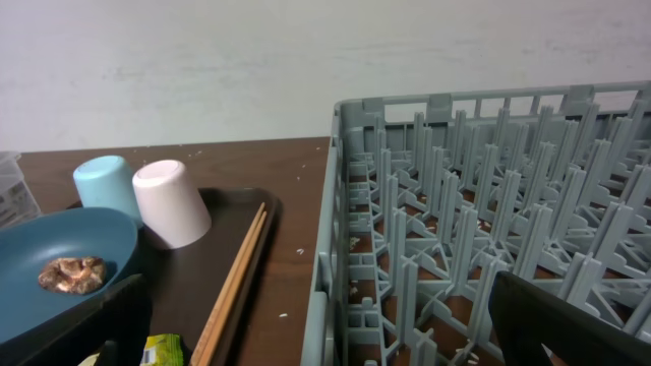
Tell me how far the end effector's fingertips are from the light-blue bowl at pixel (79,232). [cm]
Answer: 38.8cm
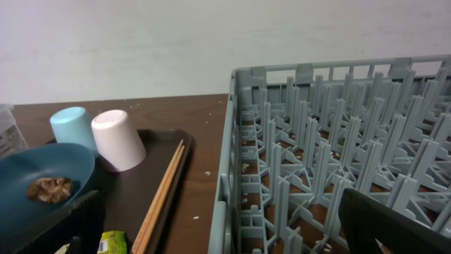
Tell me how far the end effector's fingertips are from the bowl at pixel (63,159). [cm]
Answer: 37.6cm
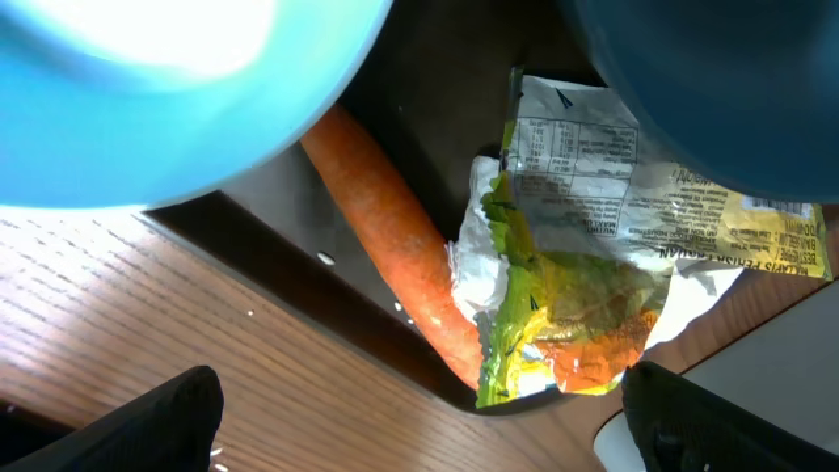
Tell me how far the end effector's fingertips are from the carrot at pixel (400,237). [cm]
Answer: 4.4cm
